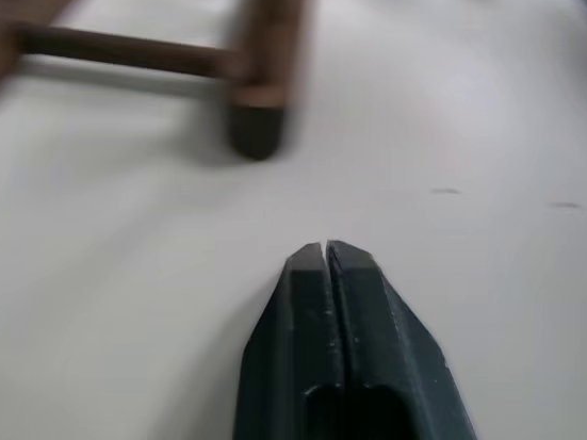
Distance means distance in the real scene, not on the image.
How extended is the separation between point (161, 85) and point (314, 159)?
59mm

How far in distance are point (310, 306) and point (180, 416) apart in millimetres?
37

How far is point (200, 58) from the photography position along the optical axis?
13.4cm

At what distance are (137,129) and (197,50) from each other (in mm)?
32

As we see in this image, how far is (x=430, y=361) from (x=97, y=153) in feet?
0.341

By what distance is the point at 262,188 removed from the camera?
0.395 ft

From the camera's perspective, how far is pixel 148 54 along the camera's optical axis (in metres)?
0.133

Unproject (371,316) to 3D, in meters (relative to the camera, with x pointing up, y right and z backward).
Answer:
(-0.015, 0.012, -0.067)

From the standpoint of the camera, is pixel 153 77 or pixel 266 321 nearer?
pixel 266 321

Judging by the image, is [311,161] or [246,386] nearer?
[246,386]

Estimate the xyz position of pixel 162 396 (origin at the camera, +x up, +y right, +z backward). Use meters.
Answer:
(-0.035, -0.026, -0.083)

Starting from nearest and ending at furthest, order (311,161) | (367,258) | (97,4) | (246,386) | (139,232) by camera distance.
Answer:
1. (246,386)
2. (367,258)
3. (139,232)
4. (311,161)
5. (97,4)

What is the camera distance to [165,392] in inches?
3.30

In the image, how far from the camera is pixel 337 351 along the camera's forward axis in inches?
2.44

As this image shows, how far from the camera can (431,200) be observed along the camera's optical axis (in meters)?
0.127

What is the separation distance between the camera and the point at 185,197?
0.115 metres

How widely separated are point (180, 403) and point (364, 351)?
4.3 cm

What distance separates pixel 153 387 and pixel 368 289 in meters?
0.048

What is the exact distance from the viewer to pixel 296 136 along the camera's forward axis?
0.135 metres

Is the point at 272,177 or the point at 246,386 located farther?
the point at 272,177

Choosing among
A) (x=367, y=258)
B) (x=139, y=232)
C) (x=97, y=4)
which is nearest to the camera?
(x=367, y=258)

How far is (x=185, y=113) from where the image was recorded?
0.135m

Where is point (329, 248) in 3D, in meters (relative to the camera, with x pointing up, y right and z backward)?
(-0.006, 0.008, -0.090)
